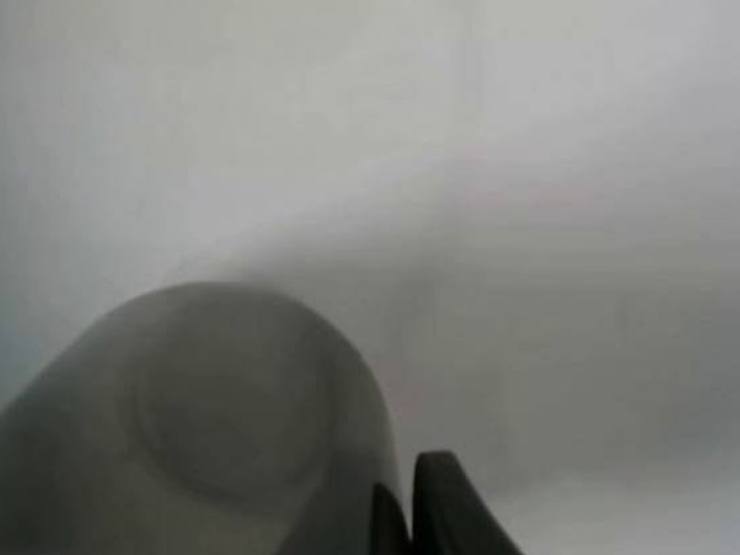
Need depth of the spot at [551, 272] from the camera. Use cm. Reply in plain English.
Answer: Maybe 18.0 cm.
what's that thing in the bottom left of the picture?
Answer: a grey, rounded cup-like object
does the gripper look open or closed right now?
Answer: closed or nearly closed
i need the depth for the cup at pixel [199, 420]
Use cm. Reply in plain English.
Answer: It's about 18.8 cm away.
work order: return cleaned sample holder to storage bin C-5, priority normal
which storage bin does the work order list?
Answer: C-5
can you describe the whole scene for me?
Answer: it's a dim, blurry close-up with a pale, plain surface filling most of the view and a soft shadow across it. a grey, rounded object with a faint ring on it takes up the lower left, and dark pointed gripper tips poke in at the bottom.
The cup at pixel [199, 420] from the spot at [696, 439], distance, in cm? Reply in plain English.
Answer: Approximately 11.3 cm.
Depth estimate for the spot at [467, 312], please. Use cm. Reply in plain English.
Answer: Maybe 18.2 cm.
